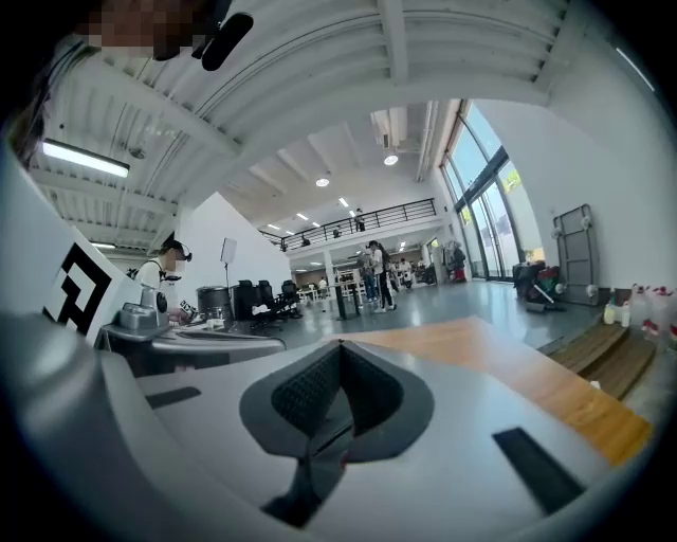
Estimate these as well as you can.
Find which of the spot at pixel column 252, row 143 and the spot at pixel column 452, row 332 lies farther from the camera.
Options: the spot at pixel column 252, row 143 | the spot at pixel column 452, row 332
the spot at pixel column 252, row 143
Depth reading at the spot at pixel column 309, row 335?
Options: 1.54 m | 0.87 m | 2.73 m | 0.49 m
2.73 m
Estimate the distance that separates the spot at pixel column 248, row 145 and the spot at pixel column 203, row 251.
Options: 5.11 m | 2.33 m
2.33 m
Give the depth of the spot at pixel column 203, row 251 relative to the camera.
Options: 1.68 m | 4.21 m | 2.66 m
2.66 m
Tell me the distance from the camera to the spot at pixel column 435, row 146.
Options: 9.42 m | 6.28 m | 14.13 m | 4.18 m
4.18 m
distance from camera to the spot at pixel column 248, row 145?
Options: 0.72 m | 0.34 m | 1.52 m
1.52 m
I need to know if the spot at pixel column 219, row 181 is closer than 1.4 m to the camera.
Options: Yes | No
No
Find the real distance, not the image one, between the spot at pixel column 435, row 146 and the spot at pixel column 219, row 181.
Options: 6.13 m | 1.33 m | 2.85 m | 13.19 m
6.13 m
